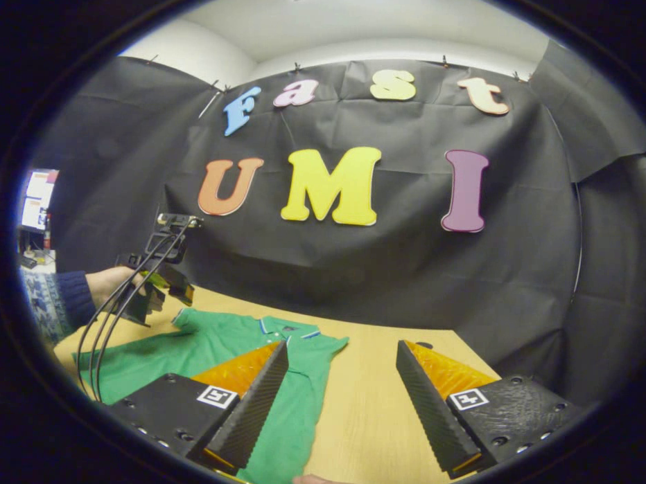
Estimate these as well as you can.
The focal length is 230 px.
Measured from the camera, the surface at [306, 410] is 23.7 cm away.
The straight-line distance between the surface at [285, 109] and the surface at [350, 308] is 98.0 cm.
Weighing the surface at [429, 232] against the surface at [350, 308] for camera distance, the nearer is the surface at [429, 232].
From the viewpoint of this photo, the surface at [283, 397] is 27.1 cm away.
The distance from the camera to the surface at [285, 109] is 82.6 cm.
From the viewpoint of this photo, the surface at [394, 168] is 64.9 cm away.
